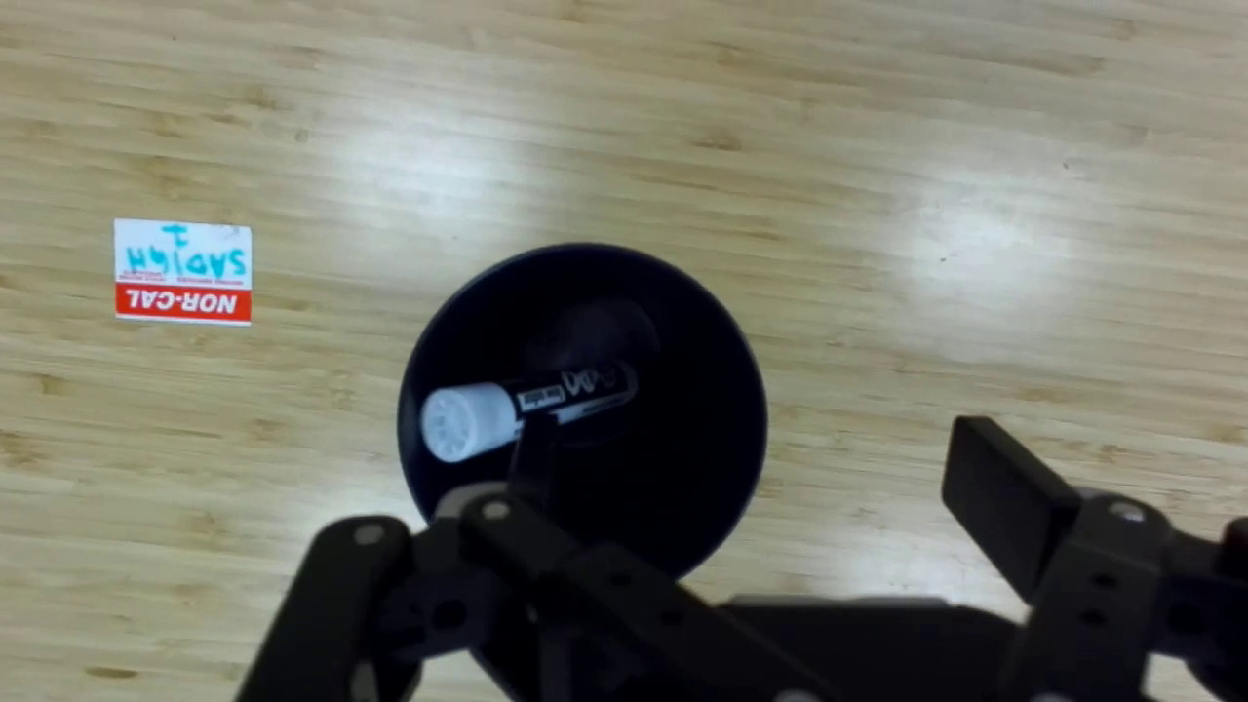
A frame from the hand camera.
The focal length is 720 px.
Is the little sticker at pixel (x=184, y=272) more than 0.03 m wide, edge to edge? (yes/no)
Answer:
Yes.
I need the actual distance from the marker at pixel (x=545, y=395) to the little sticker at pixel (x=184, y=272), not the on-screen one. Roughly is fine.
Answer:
About 17 cm.
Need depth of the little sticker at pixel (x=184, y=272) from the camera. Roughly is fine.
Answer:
It's 27 cm away.
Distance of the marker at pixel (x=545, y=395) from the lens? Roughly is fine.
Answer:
The depth is 20 cm.
